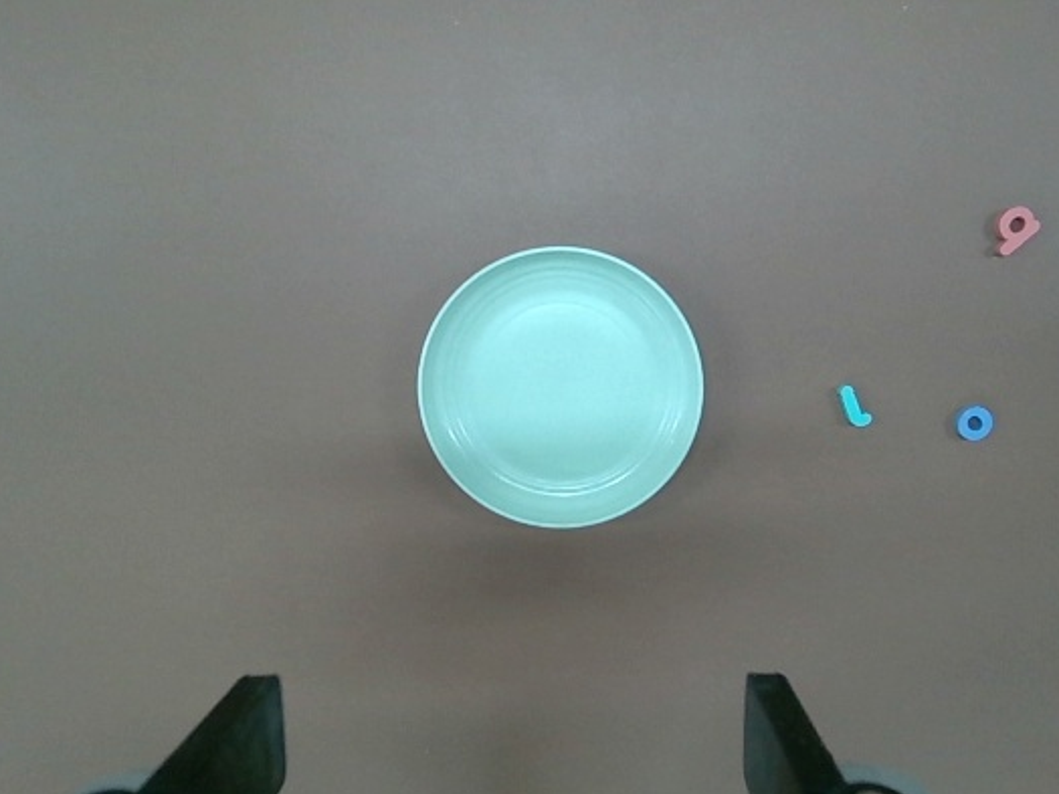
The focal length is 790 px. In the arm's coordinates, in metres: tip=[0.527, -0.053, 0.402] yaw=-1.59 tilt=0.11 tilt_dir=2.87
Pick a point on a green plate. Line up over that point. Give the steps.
Green plate: pixel (562, 370)
Where the gripper would land: (567, 372)
Error right in the picture ≈ -0.003 m
Error up in the picture ≈ 0.001 m
Picture right, in the arm's axes = (cos(yaw), sin(yaw)) = (cos(-1.59), sin(-1.59)) = (-0.019, -1.000)
Picture up, in the arm's axes = (-sin(yaw), cos(yaw)) = (1.000, -0.019)
Move = error right × picture right + error up × picture up = -0.003 × (-0.019, -1.000) + 0.001 × (1.000, -0.019) = (0.001, 0.003) m
New position = tip + move = (0.527, -0.053) + (0.001, 0.003) = (0.528, -0.050) m
Distance to move = √(0.001² + 0.003²) = 0.003 m
Lined up to begin with (within 0.02 m)? 0.003 < 0.02, so yes
